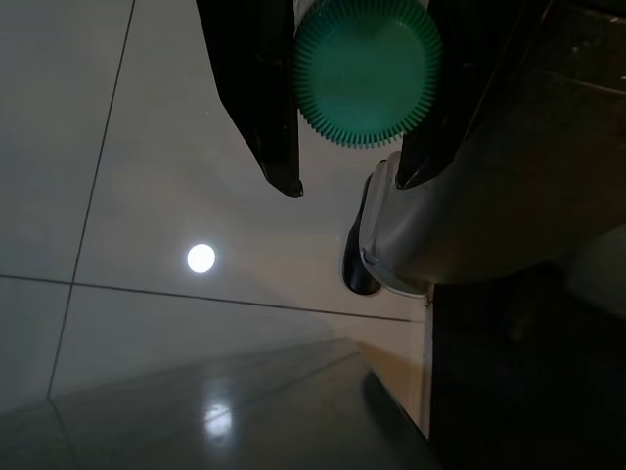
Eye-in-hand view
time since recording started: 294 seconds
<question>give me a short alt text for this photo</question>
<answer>gripper holding a green cap above a tiled floor</answer>
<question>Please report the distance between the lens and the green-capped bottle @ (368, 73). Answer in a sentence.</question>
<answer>It's 0.079 m away.</answer>
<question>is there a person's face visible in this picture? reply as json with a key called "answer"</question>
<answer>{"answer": "no"}</answer>
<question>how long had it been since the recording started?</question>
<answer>294 seconds</answer>
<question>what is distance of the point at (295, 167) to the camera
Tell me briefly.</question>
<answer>Around 0.099 m.</answer>
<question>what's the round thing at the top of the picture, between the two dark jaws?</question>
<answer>a green ribbed cap</answer>
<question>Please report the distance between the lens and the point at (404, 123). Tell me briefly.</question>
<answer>0.085 m, roughly.</answer>
